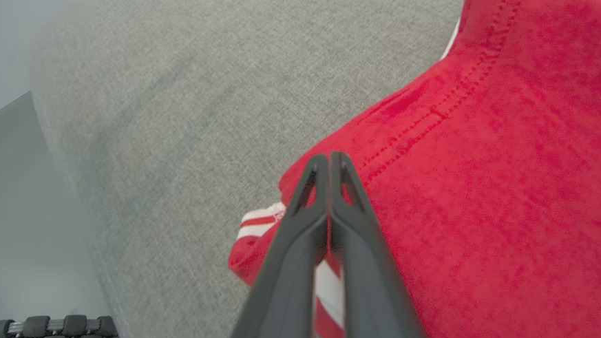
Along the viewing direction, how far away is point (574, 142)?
That's 9.9 centimetres.
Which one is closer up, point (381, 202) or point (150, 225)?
Going with point (381, 202).
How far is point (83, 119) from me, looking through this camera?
23.8 centimetres or so.
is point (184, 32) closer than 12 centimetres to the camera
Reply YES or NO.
NO
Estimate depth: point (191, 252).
Somewhere near 16.4 centimetres.
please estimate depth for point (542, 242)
9.5 centimetres from the camera.
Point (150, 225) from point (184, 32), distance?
Just about 14.0 centimetres.
